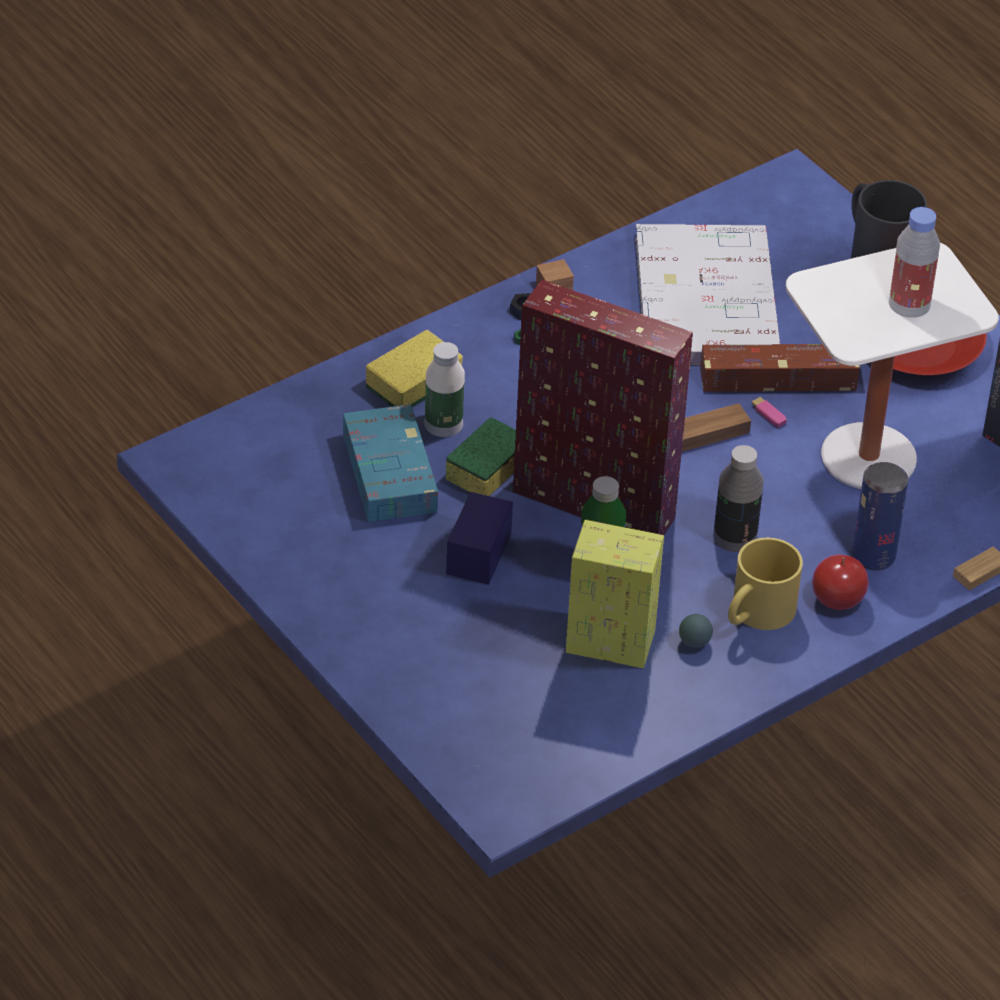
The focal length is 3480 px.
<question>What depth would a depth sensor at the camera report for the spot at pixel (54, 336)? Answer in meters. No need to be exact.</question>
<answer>~5.4 m</answer>
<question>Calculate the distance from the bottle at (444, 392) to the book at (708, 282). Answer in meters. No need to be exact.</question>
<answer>~0.4 m</answer>
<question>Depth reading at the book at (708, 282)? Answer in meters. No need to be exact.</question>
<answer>~4.5 m</answer>
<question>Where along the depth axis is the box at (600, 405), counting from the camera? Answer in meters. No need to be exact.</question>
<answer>~4.1 m</answer>
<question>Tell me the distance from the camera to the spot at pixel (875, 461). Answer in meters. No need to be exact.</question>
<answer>~4.3 m</answer>
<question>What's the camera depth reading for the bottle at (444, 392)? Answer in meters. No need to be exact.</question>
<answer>~4.3 m</answer>
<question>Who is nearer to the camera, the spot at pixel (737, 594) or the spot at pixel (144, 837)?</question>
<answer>the spot at pixel (737, 594)</answer>
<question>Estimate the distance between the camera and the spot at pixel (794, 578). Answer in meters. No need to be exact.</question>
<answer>~4.0 m</answer>
